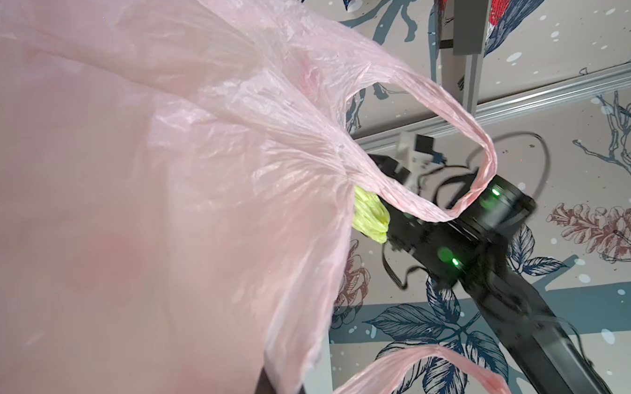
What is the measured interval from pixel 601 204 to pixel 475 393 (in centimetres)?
46.6

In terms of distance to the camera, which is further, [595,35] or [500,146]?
[500,146]

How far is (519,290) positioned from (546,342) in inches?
1.96

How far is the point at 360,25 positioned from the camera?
654mm

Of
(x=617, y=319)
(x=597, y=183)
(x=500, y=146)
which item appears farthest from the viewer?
(x=500, y=146)

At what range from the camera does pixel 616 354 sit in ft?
2.25

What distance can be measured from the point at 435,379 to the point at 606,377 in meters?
0.30

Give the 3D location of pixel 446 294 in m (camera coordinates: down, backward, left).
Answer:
(0.220, -0.807, -0.307)

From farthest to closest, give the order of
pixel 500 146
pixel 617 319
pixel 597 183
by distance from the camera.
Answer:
pixel 500 146 → pixel 597 183 → pixel 617 319

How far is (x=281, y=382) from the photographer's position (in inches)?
3.25

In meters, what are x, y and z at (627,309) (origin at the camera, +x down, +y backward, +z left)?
(0.205, -0.700, -0.596)

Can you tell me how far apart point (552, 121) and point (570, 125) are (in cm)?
3.5

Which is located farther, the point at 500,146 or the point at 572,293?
the point at 500,146

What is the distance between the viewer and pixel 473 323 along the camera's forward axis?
77.3cm

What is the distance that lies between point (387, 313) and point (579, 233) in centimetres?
44.1

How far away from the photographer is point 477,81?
0.75 meters

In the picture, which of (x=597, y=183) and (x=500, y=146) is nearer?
(x=597, y=183)

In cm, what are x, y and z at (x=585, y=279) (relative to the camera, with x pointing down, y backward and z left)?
(16.0, -73.4, -54.9)

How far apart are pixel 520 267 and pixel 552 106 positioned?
15.01 inches

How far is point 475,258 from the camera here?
36.6 cm

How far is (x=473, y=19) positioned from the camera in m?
0.44

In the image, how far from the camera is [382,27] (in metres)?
0.67

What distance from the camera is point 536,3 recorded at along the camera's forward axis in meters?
0.65
